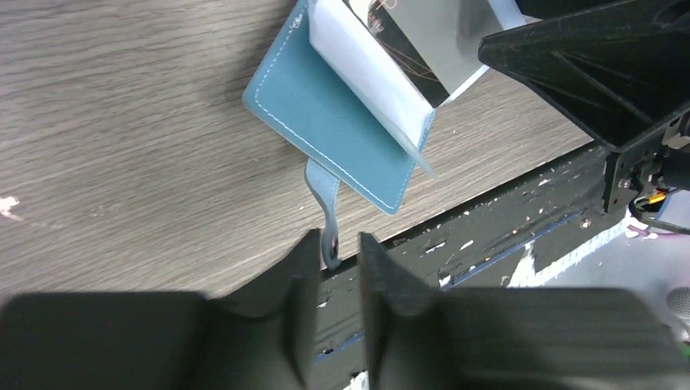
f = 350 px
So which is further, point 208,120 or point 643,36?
point 208,120
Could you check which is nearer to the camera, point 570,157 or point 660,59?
point 660,59
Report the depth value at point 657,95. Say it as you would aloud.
fourteen centimetres
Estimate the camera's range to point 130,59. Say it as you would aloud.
fourteen centimetres
